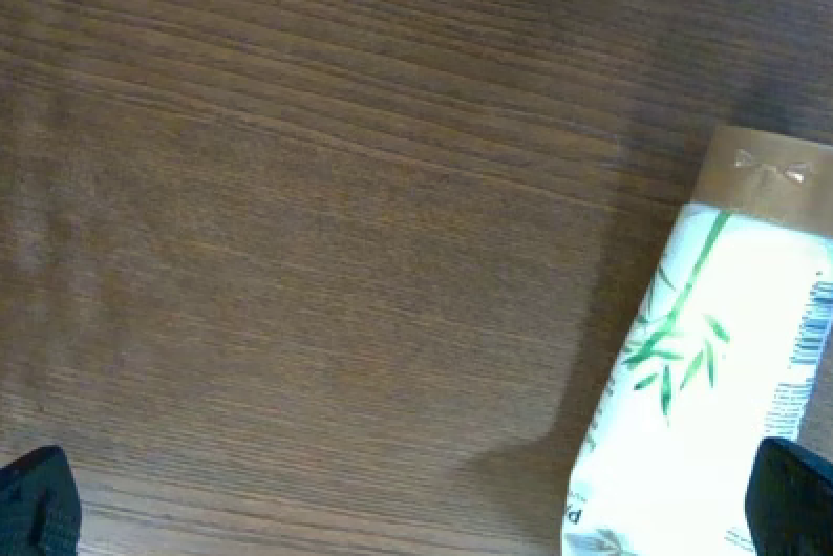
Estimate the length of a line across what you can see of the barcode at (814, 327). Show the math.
True size ≈ 2.6 cm
Endpoints: (803, 363), (829, 281)
Apparent size = √((829 - 803)² + (363 - 281)²) = 86 px
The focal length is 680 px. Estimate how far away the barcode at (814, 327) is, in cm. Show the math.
Distance = focal length × true size / apparent size = 680 × 2.6 / 86 = 20.6 cm
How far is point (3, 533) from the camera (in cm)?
7.9
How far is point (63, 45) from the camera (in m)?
0.245
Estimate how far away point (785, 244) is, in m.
0.198
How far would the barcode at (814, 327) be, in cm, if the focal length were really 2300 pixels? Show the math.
Distance = focal length × true size / apparent size = 2300 × 2.6 / 86 = 69.5 cm
